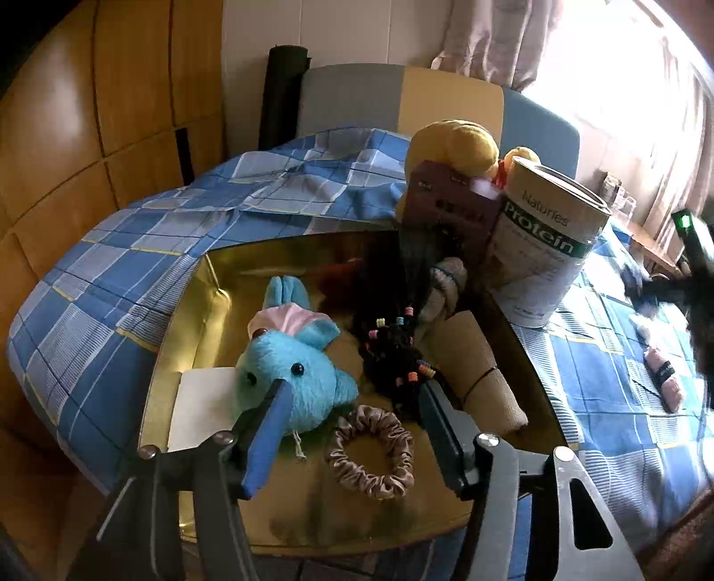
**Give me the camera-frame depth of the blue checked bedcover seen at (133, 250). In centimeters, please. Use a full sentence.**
The camera is separated from the blue checked bedcover seen at (133, 250) by 37cm.

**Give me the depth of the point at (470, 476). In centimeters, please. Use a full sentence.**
The camera is separated from the point at (470, 476) by 6cm.

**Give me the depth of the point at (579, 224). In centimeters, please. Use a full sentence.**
The camera is separated from the point at (579, 224) by 18cm.

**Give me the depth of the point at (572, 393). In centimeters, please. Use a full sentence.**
The camera is separated from the point at (572, 393) by 21cm.

